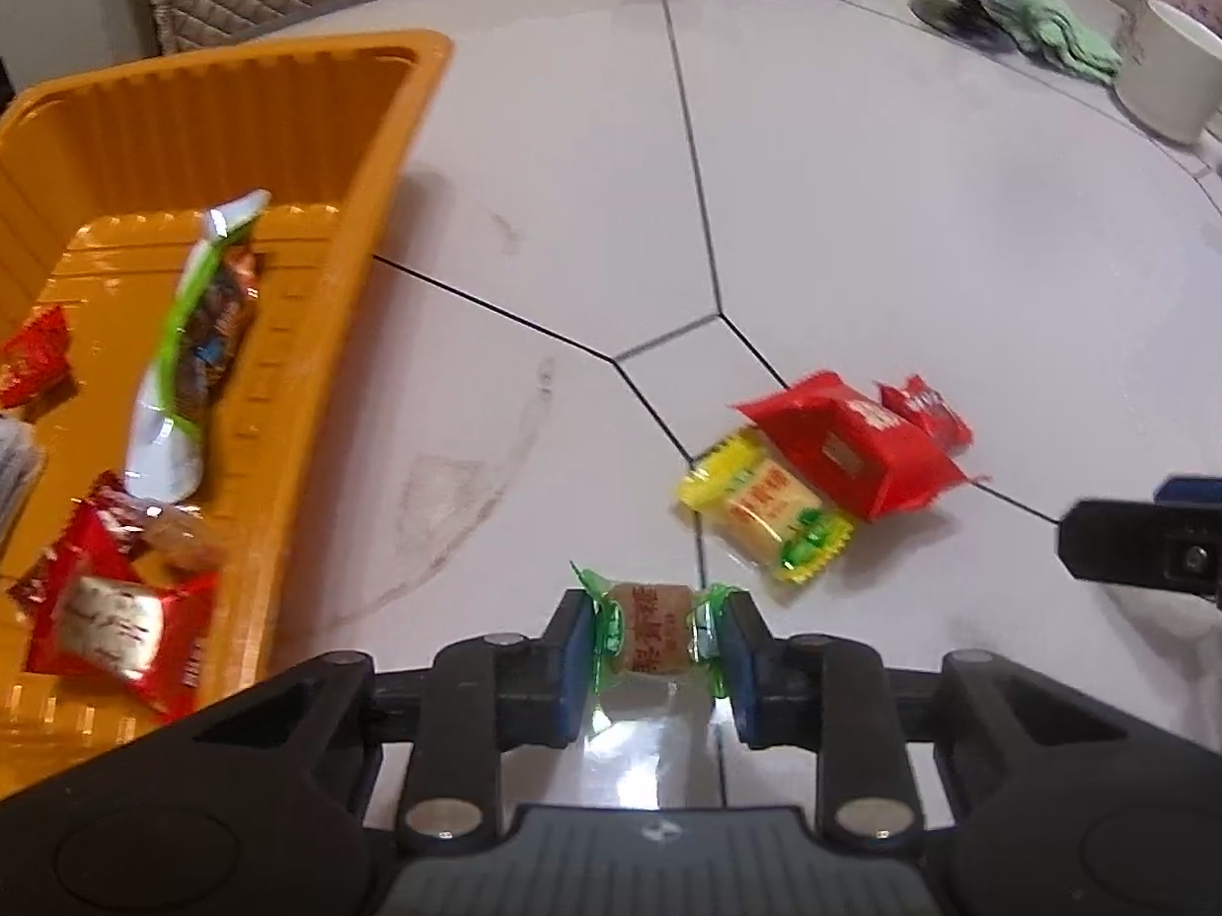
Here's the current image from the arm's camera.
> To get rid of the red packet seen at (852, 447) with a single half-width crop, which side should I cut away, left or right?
Right.
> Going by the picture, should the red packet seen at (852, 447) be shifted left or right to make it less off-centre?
Left.
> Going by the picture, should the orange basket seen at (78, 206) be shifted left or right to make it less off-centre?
Right.
